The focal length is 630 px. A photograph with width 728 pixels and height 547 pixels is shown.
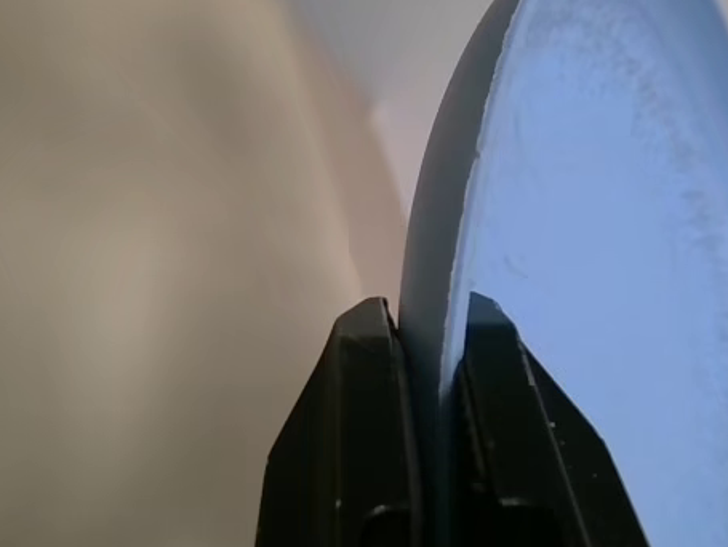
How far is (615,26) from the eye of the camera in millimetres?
155

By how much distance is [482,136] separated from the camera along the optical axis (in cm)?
7.7

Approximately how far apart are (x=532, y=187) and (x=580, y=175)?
2.3cm

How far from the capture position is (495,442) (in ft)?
0.209

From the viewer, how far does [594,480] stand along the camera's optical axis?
64mm

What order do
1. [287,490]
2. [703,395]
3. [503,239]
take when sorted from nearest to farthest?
1. [287,490]
2. [503,239]
3. [703,395]

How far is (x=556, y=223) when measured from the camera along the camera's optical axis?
0.141 metres

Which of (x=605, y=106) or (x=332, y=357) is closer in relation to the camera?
(x=332, y=357)

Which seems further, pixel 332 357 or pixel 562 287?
pixel 562 287

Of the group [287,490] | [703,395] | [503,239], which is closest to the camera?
[287,490]

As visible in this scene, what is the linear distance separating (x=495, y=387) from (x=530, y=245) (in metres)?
0.069

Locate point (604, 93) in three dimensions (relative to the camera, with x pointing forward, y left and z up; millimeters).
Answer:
(158, -59, 45)

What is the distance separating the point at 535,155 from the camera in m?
0.137

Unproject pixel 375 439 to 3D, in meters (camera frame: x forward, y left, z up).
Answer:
(0.064, -0.001, -0.017)

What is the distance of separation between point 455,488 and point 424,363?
14mm

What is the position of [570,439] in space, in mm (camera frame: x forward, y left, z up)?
(66, -21, -17)

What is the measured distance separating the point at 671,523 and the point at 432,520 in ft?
0.409

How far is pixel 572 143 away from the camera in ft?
0.487

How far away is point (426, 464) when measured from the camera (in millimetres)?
71

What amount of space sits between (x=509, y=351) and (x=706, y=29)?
0.496 ft

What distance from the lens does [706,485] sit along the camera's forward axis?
18.4 cm

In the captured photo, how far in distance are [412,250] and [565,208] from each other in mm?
76
